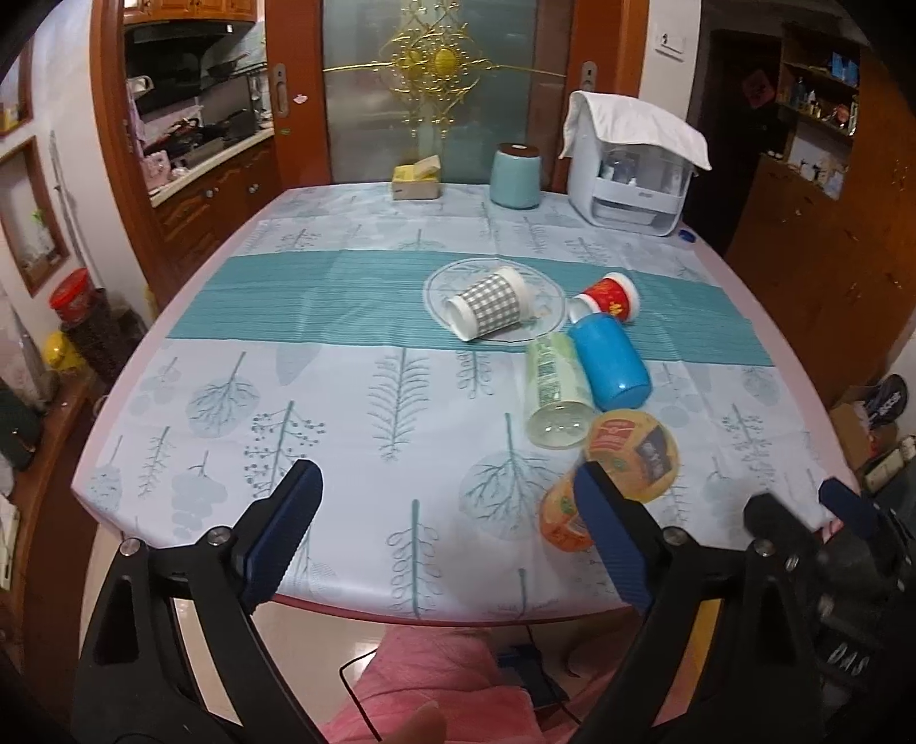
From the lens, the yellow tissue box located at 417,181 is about 76.3cm away.
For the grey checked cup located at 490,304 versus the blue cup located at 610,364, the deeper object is the grey checked cup.
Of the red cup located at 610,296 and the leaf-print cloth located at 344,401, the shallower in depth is the leaf-print cloth.
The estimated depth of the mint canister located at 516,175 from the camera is 72.0cm.
